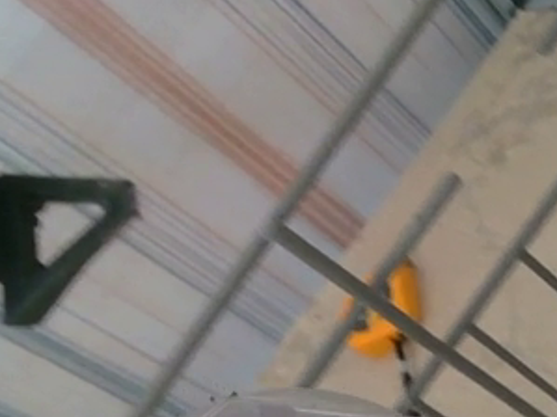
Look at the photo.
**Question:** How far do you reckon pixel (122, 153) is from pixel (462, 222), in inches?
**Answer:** Roughly 10.5 inches in a straight line.

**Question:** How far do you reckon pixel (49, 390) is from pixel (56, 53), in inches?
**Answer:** Roughly 10.7 inches in a straight line.

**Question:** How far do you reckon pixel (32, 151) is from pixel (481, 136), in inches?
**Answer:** Roughly 13.2 inches in a straight line.

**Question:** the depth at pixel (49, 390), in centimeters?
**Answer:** Roughly 60.6 centimeters from the viewpoint.

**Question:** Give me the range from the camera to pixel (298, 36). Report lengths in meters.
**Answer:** It's roughly 0.612 meters from the lens.

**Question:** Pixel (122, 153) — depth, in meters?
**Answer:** 0.584 meters.

